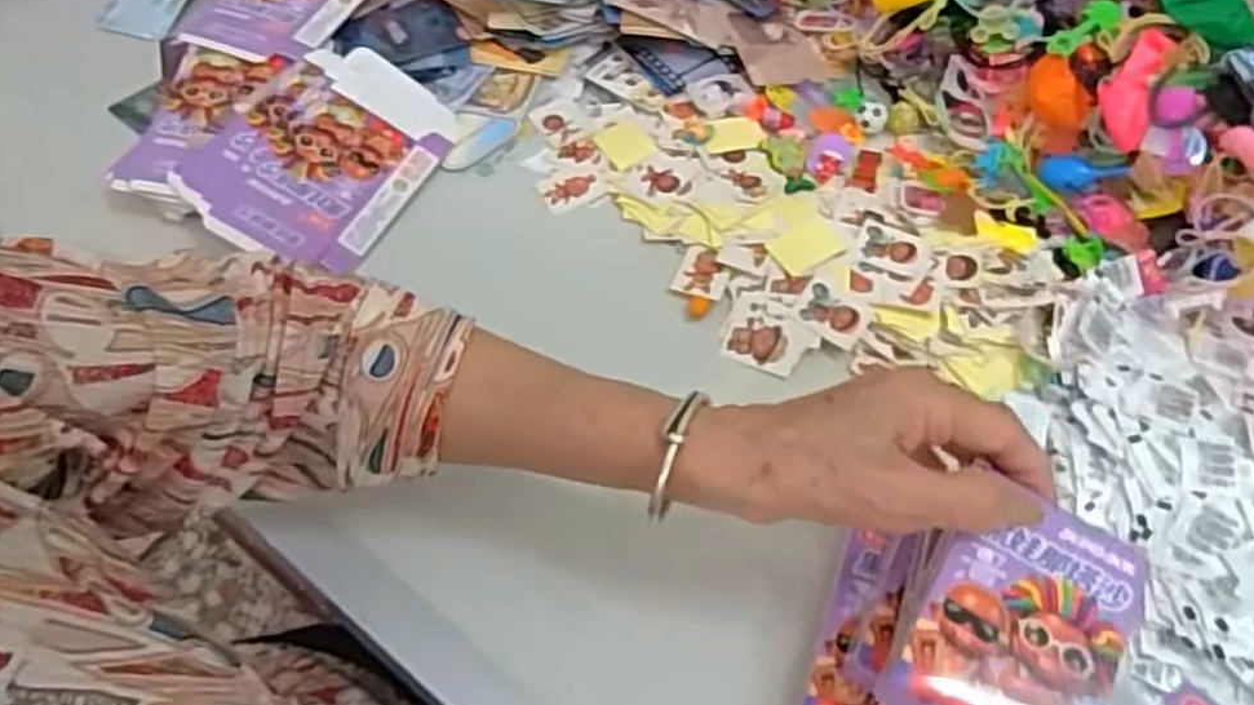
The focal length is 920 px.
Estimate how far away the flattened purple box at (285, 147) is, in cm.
56.9
